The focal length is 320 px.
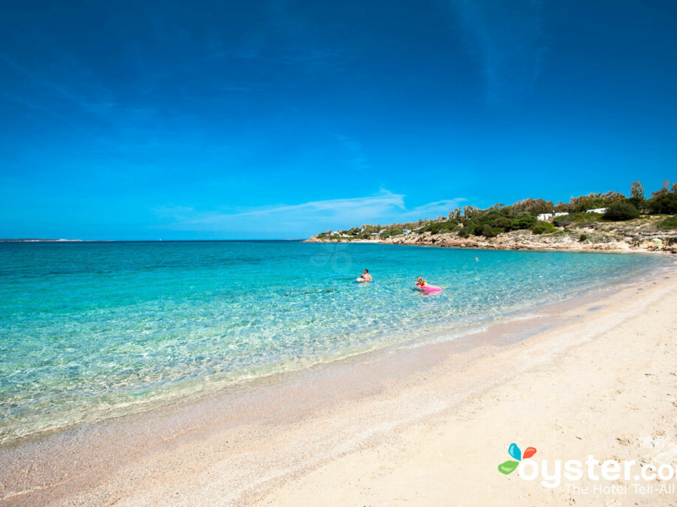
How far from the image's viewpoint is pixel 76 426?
16.8ft

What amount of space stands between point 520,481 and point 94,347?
419 inches

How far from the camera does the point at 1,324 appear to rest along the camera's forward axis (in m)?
11.3

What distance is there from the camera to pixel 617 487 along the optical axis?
3502 mm

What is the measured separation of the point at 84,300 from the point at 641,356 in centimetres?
2186

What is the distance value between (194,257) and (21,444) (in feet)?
170

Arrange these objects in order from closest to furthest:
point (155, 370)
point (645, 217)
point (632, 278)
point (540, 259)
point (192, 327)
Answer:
point (155, 370)
point (192, 327)
point (632, 278)
point (540, 259)
point (645, 217)

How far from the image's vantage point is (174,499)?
3.43 m

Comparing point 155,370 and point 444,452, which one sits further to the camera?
point 155,370

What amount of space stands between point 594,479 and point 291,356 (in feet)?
20.7

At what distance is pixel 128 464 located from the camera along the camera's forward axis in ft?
13.5

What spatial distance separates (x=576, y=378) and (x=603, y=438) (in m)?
2.16

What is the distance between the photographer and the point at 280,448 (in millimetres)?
4374

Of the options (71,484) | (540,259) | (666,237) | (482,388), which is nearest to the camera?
(71,484)

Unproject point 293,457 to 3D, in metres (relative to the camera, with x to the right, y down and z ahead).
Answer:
(-0.58, 2.68, 4.15)

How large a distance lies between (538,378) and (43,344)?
1300 centimetres

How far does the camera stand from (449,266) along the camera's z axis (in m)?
34.4

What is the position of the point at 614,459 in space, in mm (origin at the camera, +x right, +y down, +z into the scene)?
(3312, 2484, 3910)

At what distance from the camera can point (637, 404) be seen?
5141 mm

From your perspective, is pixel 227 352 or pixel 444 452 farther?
pixel 227 352

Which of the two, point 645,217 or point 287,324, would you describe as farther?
point 645,217

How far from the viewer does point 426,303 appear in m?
15.2

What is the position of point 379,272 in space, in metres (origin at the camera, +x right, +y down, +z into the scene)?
(4.02, 1.90, 31.56)
